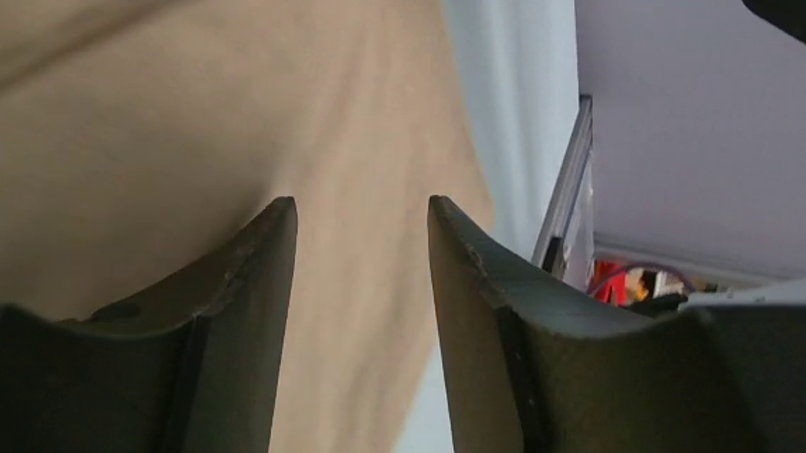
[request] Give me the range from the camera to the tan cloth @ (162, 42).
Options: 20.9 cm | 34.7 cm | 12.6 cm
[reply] 12.6 cm
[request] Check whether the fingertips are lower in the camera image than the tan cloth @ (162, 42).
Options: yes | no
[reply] yes
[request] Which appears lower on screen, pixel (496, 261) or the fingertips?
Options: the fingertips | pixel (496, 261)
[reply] pixel (496, 261)
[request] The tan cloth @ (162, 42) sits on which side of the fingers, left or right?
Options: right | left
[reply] left
